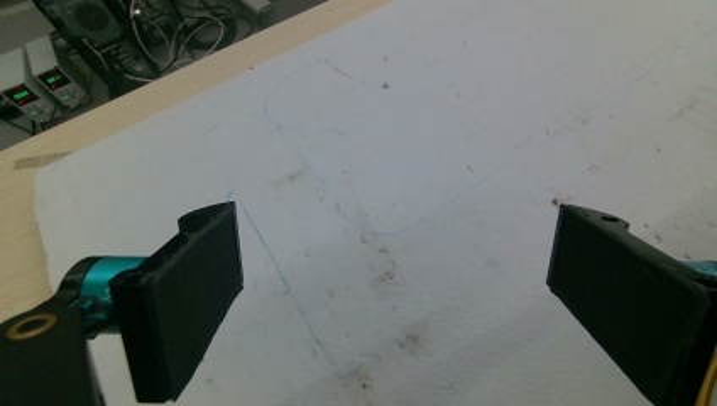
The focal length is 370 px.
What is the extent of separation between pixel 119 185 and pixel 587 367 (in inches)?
12.73

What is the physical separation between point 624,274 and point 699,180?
0.23 m

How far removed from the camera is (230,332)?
0.692 ft

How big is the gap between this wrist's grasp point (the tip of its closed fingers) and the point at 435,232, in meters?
0.12

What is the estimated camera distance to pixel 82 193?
0.27m

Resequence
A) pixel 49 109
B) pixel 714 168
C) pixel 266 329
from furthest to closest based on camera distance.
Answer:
pixel 49 109
pixel 714 168
pixel 266 329

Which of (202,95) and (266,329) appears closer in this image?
(266,329)

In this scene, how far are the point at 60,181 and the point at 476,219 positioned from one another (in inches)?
12.10

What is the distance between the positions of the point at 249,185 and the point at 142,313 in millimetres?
204

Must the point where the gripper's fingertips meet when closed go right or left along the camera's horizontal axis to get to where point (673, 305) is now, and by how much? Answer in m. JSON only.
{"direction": "right", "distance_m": 0.046}

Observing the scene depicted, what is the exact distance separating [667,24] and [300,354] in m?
0.39

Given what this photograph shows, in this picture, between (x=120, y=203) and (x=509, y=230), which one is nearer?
(x=509, y=230)

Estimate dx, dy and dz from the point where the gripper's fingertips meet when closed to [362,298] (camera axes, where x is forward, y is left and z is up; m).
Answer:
(0.101, 0.007, -0.048)

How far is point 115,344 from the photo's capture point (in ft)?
0.71

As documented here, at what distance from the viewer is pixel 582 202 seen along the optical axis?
0.764 feet

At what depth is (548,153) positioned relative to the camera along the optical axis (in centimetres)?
25.4

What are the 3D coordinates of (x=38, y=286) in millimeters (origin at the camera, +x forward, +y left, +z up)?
(250, 220, -57)

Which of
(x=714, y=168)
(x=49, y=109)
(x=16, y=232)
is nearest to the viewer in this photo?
(x=714, y=168)

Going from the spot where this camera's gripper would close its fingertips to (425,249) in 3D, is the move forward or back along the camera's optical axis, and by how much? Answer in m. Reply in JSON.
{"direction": "forward", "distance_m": 0.113}

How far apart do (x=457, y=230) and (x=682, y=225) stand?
0.13 m

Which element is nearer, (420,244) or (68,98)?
(420,244)

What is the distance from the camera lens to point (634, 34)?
12.01 inches

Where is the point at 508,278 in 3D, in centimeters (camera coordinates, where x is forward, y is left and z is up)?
(21.3, -8.7, -4.4)

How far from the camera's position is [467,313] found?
0.672ft

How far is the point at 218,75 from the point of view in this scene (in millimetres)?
342

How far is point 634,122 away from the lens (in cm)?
26.0

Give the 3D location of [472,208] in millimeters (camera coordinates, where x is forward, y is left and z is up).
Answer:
(237, -74, -4)
